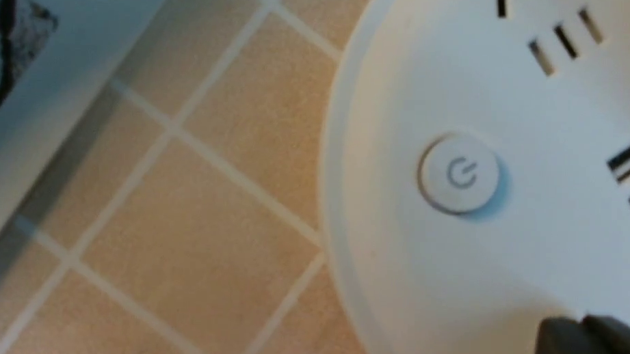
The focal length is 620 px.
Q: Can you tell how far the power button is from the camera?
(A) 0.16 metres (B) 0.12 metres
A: B
